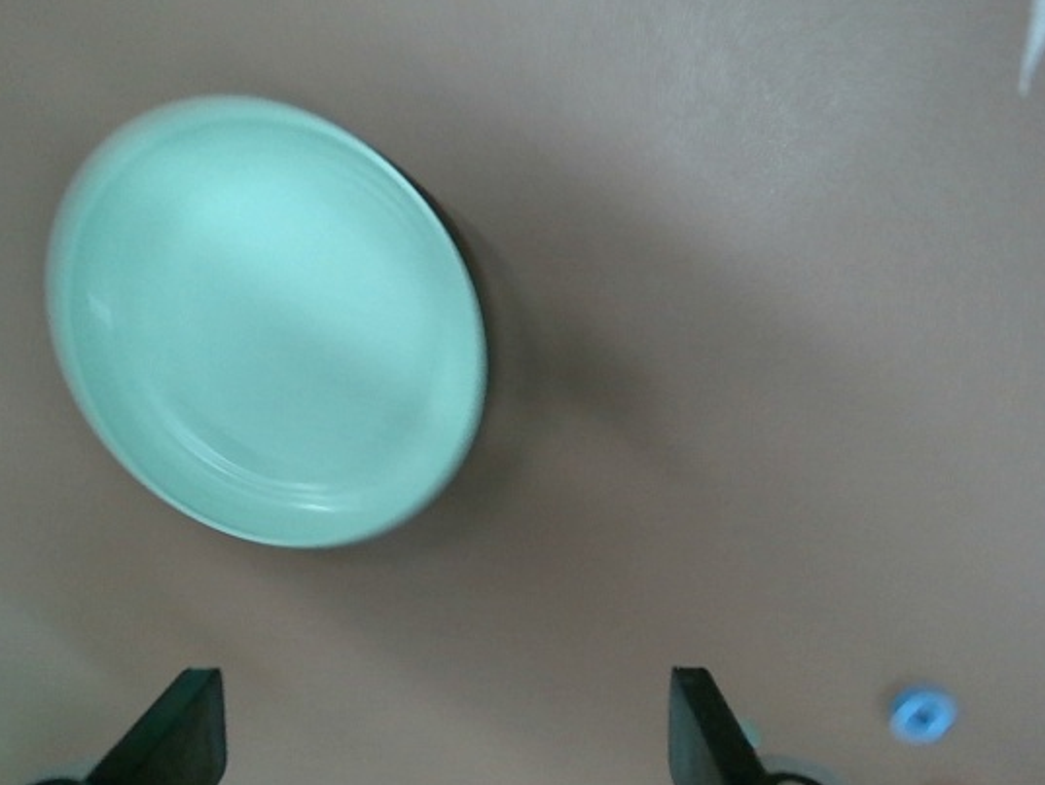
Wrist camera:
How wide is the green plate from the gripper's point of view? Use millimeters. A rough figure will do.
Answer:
203 millimetres
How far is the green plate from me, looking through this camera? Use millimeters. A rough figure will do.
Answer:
346 millimetres
